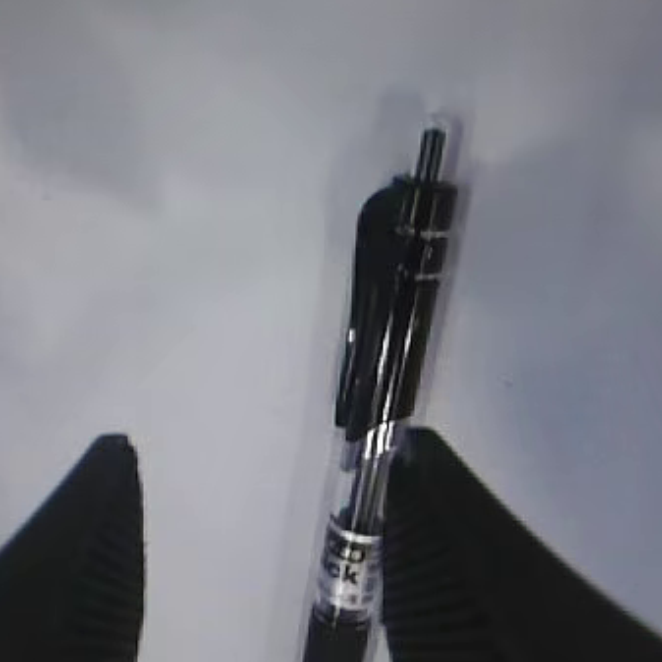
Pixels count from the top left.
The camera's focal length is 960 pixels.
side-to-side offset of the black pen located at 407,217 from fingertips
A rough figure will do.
My estimate is 3 cm right.
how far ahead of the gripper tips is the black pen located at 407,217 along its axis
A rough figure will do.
6 cm more.
